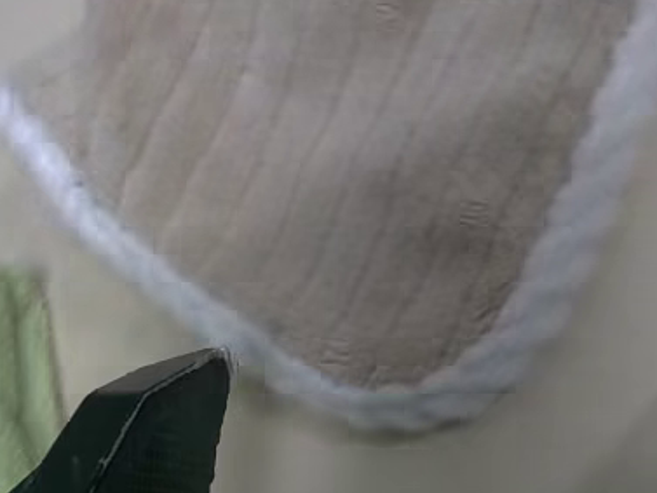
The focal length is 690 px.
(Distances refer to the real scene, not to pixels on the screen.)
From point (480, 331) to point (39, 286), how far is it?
118 millimetres

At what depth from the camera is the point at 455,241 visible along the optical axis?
10.8 cm

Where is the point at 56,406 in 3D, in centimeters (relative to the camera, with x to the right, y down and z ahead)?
(-6.2, 3.7, 16.2)

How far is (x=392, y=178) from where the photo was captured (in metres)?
0.114

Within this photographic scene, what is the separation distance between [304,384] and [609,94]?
6.7 cm

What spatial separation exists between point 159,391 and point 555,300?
5.8 cm

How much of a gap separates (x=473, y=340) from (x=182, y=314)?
6.3 cm

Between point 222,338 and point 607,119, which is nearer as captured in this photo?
point 607,119

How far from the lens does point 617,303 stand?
99 millimetres

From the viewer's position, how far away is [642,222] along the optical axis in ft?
0.323

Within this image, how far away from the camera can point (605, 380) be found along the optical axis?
9.8cm

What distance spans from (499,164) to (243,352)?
5.6 centimetres

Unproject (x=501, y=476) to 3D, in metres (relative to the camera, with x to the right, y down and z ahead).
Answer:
(0.026, 0.035, 0.100)

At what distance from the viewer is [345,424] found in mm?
112

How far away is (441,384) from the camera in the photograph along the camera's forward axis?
0.106 metres

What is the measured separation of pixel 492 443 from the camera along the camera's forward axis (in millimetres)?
102

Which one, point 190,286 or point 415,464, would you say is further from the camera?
point 190,286

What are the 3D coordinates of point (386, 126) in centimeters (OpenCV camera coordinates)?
(1.0, -2.0, 11.6)

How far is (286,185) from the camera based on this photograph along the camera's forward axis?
0.125 m
